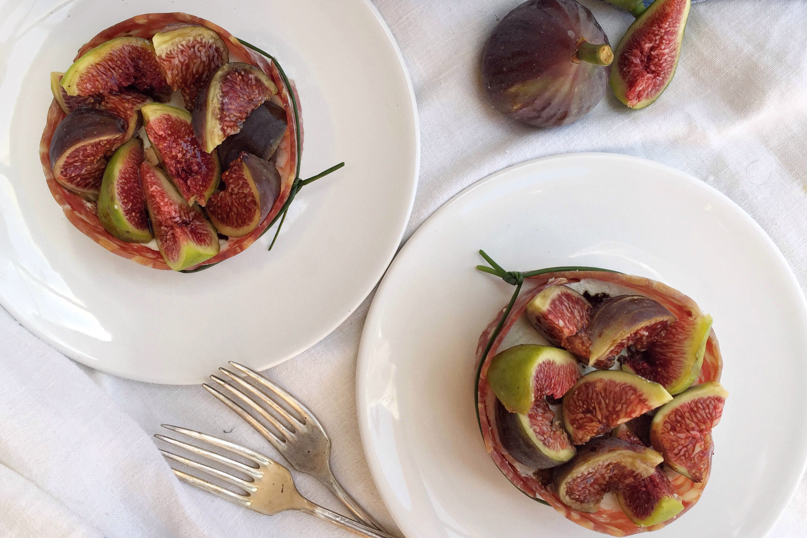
Q1. What's the as-the-crow-flies distance from the purple-skinned fig slice at 603,472 to the silver fork at 289,435?
A1. 13.4 cm

Q2. closest to cam between the purple-skinned fig slice at 603,472 and the silver fork at 289,435?
A2. the purple-skinned fig slice

Q3. Distance of the point at 512,98 from the lens?
A3. 31.5 cm

Q4. Work out how far the point at 165,209 is from the camera's viewpoint.
A4. 29.3 cm

Q5. What is the distance between the point at 550,368 and the point at 654,25, measured point to point?
A5. 16.1 cm

Q6. Work out how far the point at 550,368 is from the camera's viewpoint.
A6. 27.2 cm

Q7. Estimate the camera's range to the point at 654,25.
A7. 32.4 cm

